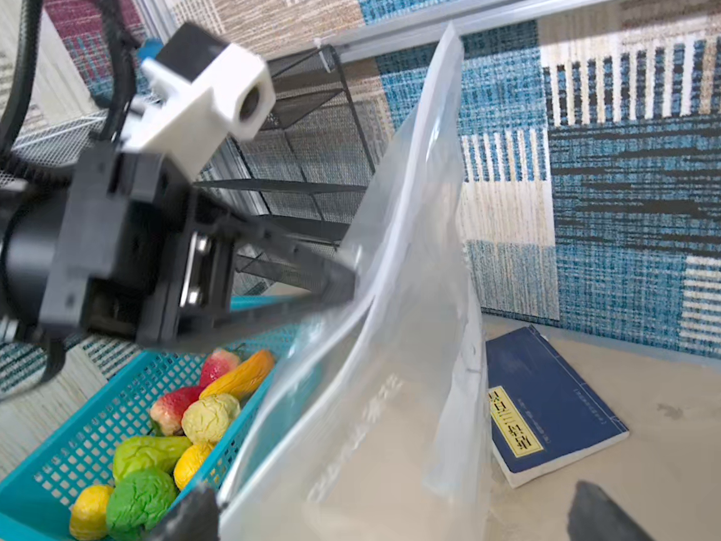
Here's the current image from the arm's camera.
the dark blue book horizontal offset from tool tip	17 centimeters right
remaining stroke from the fingertips to the dark blue book	28 centimeters
